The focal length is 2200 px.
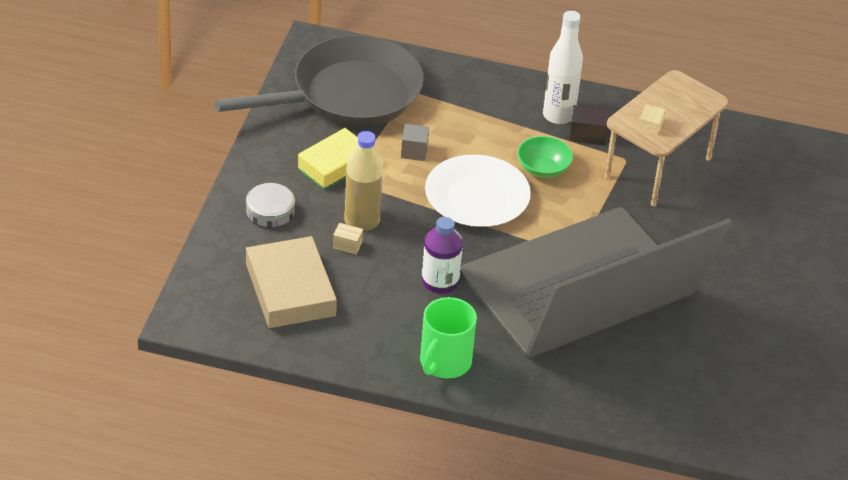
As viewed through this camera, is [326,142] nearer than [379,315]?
No

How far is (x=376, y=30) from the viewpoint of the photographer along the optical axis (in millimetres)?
5657

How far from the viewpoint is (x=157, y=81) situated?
546.3 cm

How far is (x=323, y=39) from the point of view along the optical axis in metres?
4.243

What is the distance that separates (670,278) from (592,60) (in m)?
2.000

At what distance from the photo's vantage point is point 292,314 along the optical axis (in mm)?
3677

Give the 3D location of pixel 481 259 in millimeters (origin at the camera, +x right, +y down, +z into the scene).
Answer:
(99, 34, 3814)

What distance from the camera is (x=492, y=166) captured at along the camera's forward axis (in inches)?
156.88

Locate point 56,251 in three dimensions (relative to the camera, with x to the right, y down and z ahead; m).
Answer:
(-0.836, 0.026, 5.014)

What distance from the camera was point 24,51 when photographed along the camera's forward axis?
5.517 m

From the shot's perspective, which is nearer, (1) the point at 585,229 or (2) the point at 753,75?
(1) the point at 585,229

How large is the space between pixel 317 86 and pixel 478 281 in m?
0.586

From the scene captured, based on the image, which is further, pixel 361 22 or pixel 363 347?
pixel 361 22

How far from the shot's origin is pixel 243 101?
3.998 metres

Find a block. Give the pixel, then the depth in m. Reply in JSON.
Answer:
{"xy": [347, 238], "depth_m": 3.804}

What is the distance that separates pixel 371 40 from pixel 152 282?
1043 millimetres

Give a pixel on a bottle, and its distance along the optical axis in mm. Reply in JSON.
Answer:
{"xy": [364, 184], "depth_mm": 3790}

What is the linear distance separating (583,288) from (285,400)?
133.8 cm

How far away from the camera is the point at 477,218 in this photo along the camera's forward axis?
3895 mm
